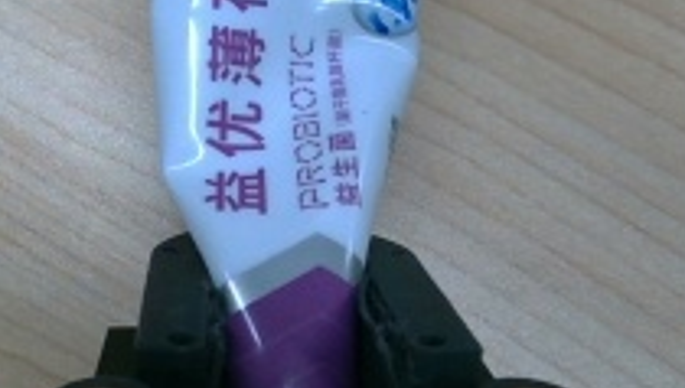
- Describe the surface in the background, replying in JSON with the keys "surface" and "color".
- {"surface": "wood-grain surface", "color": "light tan"}
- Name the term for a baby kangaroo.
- A joey
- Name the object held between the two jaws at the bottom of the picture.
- It is a tube that looks like toothpaste, with Chinese characters and the word PROBIOTIC printed on it.
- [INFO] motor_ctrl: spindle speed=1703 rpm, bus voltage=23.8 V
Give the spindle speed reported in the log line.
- 1703 rpm
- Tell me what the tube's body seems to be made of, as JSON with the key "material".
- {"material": "plastic"}
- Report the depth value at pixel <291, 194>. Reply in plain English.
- Looking through the camera, pixel <291, 194> is about 3.3 inches away.
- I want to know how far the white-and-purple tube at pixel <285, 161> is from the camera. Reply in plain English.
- From the viewpoint of this photo, the white-and-purple tube at pixel <285, 161> is 3.3 inches away.
